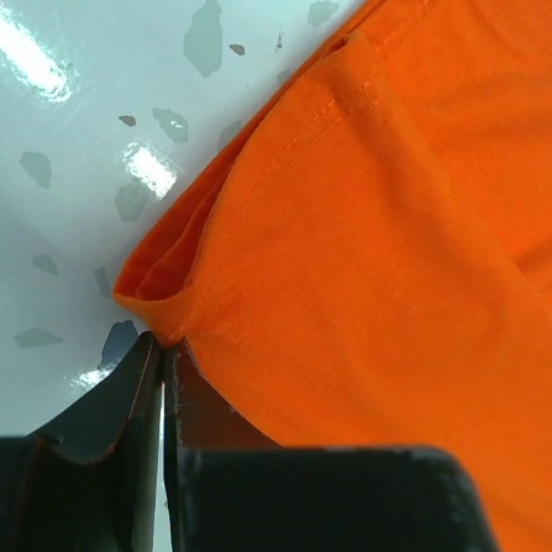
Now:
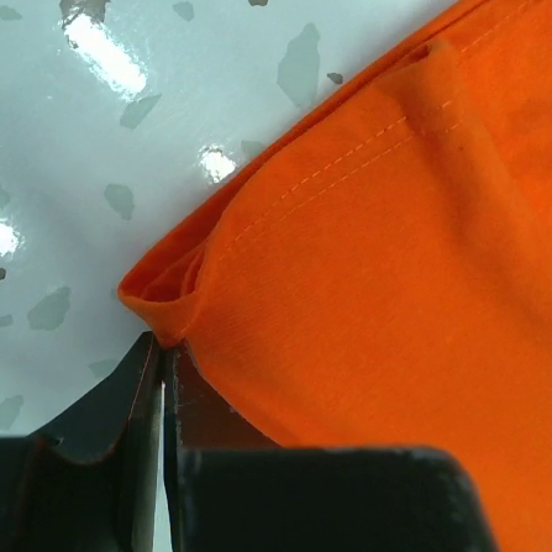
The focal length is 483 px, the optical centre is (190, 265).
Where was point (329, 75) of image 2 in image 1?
[231, 47]
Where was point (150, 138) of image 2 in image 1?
[63, 106]
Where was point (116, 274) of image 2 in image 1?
[37, 243]
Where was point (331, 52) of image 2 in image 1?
[232, 24]
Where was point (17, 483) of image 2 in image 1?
on the gripper
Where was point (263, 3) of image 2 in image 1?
out of view
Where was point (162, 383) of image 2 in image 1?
on the gripper
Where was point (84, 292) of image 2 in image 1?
[4, 261]
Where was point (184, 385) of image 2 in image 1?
on the gripper
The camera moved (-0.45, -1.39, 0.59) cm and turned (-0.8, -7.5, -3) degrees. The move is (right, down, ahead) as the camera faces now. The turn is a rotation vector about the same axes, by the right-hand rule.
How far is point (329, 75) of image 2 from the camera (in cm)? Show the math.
Same point in image 1: (231, 47)
Lens distortion: small
Corrected for the turn = (231, 47) rotated by (0.8, 7.5, 3) degrees = (308, 38)
Disparity in y = 38 - 75 = -37 px
Pixels from centre = 38 - 265 = -227 px
Depth = (focal length · move down - pixels from centre · move ahead) / disparity = (483 · (-1.39) - (-227) · 0.59) / (-37) = (-671.37 - (-133.93)) / (-37) = -537.44 / (-37) = 14.5 cm
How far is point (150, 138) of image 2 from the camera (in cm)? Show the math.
Same point in image 1: (63, 106)
Lens distortion: small
Corrected for the turn = (63, 106) rotated by (0.8, 7.5, 3) degrees = (137, 98)
Disparity in y = 98 - 138 = -40 px
Pixels from centre = 98 - 265 = -167 px
Depth = (focal length · move down - pixels from centre · move ahead) / disparity = (483 · (-1.39) - (-167) · 0.59) / (-40) = (-671.37 - (-98.53)) / (-40) = -572.84 / (-40) = 14.3 cm
